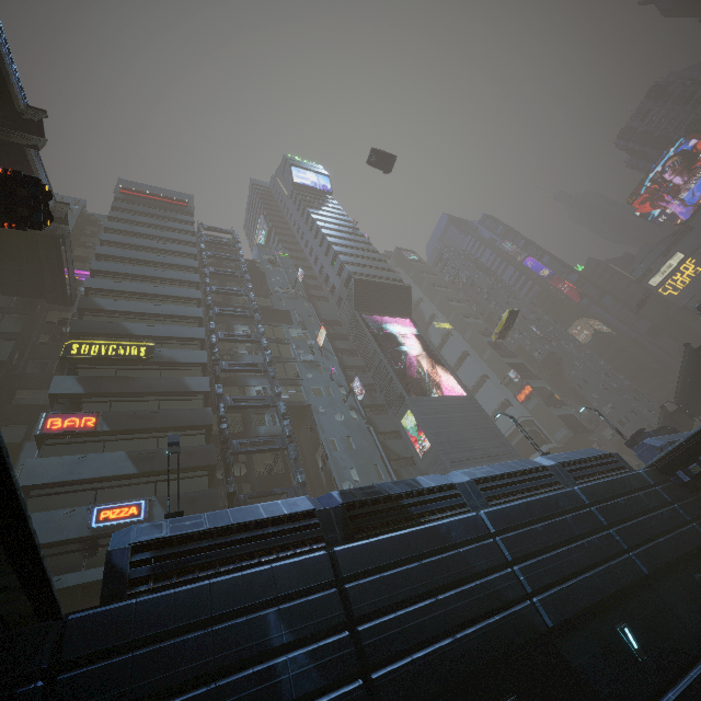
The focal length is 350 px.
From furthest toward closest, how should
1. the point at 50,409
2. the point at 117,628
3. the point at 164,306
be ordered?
the point at 164,306 > the point at 50,409 > the point at 117,628

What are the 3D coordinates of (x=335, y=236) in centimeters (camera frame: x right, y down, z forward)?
(-235, -1819, 5569)

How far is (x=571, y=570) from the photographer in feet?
39.9

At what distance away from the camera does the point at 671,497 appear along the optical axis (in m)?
17.6

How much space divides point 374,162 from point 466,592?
40.8 m

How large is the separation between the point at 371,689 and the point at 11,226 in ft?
55.7

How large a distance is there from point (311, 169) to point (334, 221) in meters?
20.6

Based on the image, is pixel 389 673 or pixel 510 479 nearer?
pixel 389 673

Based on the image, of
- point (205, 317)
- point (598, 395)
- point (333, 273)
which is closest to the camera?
point (205, 317)

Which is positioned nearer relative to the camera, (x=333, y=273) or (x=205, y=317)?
(x=205, y=317)

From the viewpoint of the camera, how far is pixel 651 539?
1483cm

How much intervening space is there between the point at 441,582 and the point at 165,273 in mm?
34945

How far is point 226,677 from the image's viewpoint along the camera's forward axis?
728cm

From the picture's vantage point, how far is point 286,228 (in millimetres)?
67688

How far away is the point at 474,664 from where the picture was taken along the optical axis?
29.3 ft

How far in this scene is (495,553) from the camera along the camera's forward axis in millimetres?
11641

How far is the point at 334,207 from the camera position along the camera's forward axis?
68250 mm

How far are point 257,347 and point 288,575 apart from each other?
27921 mm

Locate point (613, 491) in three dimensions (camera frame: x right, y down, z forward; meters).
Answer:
(12.30, 6.57, 16.36)

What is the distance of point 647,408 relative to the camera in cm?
6197

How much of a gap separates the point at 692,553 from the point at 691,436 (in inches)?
236

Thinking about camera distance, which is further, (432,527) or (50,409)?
(50,409)

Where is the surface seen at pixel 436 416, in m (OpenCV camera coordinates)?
(8.35, 6.43, 34.03)
